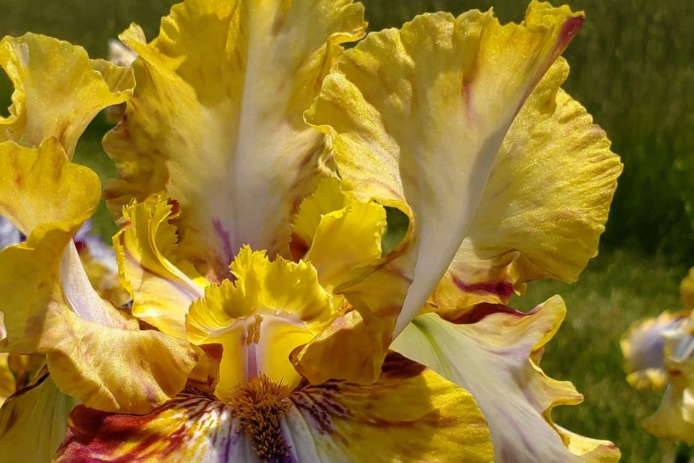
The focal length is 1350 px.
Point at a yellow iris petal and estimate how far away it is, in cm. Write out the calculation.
Pixel: (434, 121)
Endpoints: (397, 325), (488, 13)
Size in the image = sqrt((488 - 397)**2 + (325 - 13)**2) = 325 px
True size ~ 6.0 cm
Distance from the camera = focal length * true size / size in the image = 1350 * 6.0 / 325 = 24.9 cm
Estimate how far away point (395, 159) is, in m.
0.254
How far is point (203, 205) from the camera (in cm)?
28.2
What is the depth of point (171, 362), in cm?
25.2
